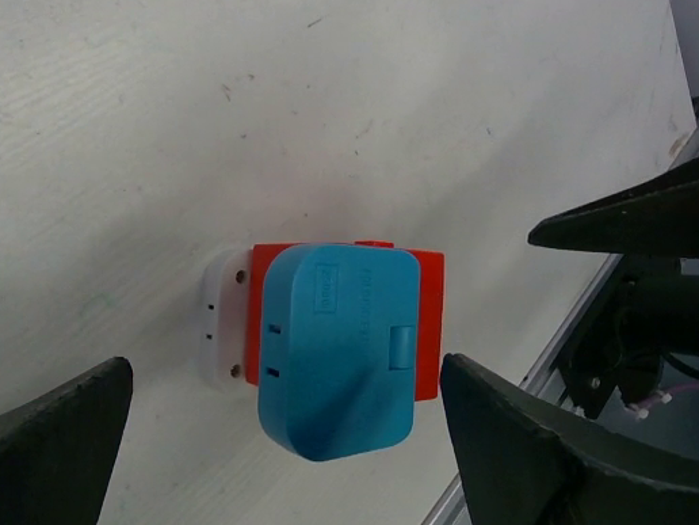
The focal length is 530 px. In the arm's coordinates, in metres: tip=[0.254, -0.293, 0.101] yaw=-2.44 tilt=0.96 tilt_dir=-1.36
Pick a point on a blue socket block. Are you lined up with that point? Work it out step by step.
Blue socket block: pixel (339, 303)
Spot straight below the gripper: (287, 361)
Error right in the image ≈ 0.019 m
Error up in the image ≈ 0.016 m
Image right, in the arm's axes = (cos(yaw), sin(yaw)) = (cos(-2.44), sin(-2.44)) = (-0.764, -0.645)
Image up, in the arm's axes = (-sin(yaw), cos(yaw)) = (0.645, -0.764)
Move = error right * image right + error up * image up = 0.019 * (-0.764, -0.645) + 0.016 * (0.645, -0.764) = (-0.004, -0.024) m
New position = tip + move = (0.254, -0.293) + (-0.004, -0.024) = (0.250, -0.317) m
Length of the move = sqrt((-0.004)^2 + (-0.024)^2) = 0.024 m
Lined up (within 0.02 m)? 0.024 >= 0.02, so no
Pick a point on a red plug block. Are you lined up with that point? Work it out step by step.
Red plug block: pixel (432, 263)
Spot straight below the gripper: (287, 361)
Error right in the image ≈ 0.075 m
Error up in the image ≈ 0.027 m
Image right, in the arm's axes = (cos(yaw), sin(yaw)) = (cos(-2.44), sin(-2.44)) = (-0.764, -0.645)
Image up, in the arm's axes = (-sin(yaw), cos(yaw)) = (0.645, -0.764)
Move = error right * image right + error up * image up = 0.075 * (-0.764, -0.645) + 0.027 * (0.645, -0.764) = (-0.040, -0.069) m
New position = tip + move = (0.254, -0.293) + (-0.040, -0.069) = (0.214, -0.362) m
Length of the move = sqrt((-0.040)^2 + (-0.069)^2) = 0.080 m
Lined up (within 0.02 m)? 0.080 >= 0.02, so no
